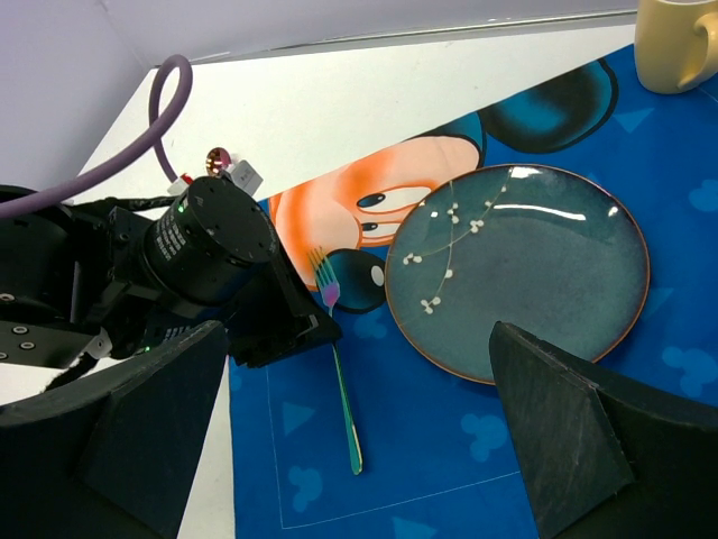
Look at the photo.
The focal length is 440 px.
Query: Turn this photo upside down. Is the gripper then to the right or left of the yellow mug?
Result: right
Query: Poking the dark teal plate at pixel (527, 246) so it moves away from the image's vertical centre line: left or right side?
Result: left
